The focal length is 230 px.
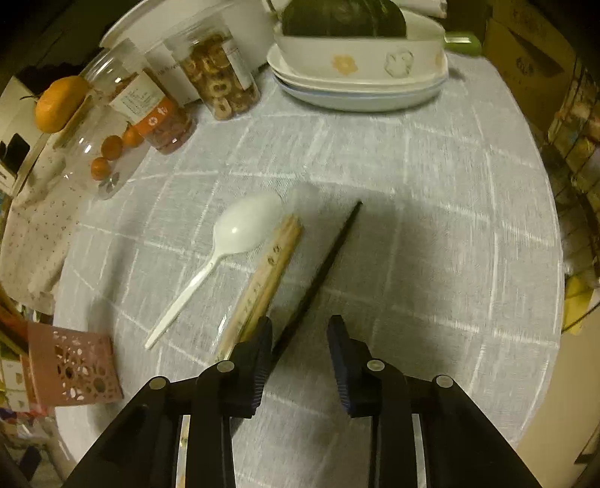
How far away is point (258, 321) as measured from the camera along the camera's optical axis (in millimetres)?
122

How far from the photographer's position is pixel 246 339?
0.425 ft

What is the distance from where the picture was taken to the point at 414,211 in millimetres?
131

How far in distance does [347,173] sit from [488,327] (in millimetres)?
138

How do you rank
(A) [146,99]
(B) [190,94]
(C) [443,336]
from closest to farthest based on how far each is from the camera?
(C) [443,336] < (A) [146,99] < (B) [190,94]

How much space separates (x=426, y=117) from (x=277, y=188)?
0.470ft

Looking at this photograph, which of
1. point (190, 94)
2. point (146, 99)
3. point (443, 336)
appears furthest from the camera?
point (190, 94)

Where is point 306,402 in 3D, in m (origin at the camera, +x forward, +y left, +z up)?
(0.117, -0.003, -0.080)

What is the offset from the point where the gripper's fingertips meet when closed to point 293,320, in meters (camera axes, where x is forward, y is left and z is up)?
(0.002, 0.006, 0.004)

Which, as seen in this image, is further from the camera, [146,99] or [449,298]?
[146,99]

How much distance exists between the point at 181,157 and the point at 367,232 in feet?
0.66

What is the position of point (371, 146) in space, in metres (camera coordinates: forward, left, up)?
(0.150, -0.052, 0.087)

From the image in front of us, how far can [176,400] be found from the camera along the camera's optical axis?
0.202ft

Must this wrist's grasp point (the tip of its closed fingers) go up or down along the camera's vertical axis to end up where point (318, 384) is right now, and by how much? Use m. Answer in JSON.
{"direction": "down", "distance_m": 0.032}

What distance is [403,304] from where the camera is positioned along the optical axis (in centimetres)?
11.9

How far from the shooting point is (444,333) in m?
0.11

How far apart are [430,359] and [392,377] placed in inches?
2.30

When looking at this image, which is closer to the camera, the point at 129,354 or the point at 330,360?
the point at 330,360

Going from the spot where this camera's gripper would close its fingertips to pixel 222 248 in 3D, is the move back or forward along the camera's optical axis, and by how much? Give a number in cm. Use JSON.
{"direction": "forward", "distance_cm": 2.0}

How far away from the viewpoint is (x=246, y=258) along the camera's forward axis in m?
0.15

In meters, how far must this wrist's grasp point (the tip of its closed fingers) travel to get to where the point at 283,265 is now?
0.04

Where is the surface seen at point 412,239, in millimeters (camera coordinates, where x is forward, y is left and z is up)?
(127, -67, 15)

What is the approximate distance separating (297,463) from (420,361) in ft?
0.33

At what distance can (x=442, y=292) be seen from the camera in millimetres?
115

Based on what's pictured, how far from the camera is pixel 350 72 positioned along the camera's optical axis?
0.380 feet

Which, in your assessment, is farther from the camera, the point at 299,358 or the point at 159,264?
the point at 159,264

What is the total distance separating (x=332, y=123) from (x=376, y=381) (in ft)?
0.60
